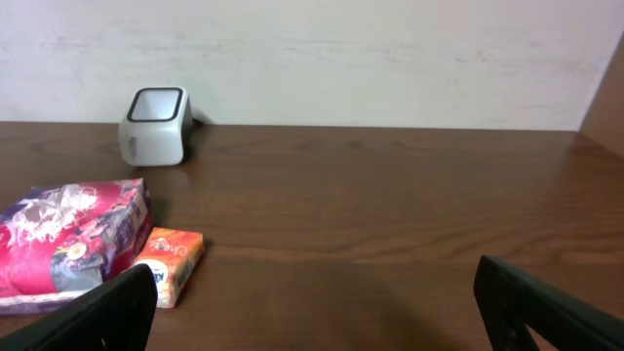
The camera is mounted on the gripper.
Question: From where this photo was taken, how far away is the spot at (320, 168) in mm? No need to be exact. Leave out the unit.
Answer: 468

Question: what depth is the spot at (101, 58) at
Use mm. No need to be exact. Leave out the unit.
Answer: 533

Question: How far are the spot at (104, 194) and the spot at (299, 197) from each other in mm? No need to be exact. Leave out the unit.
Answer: 211

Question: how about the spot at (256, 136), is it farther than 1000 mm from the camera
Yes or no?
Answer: no

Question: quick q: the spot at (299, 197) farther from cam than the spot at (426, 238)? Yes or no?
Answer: yes

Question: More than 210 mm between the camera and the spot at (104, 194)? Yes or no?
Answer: yes

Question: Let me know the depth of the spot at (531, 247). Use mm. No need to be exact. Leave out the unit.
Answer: 332

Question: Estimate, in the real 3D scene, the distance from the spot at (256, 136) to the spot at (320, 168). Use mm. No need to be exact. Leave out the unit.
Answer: 151

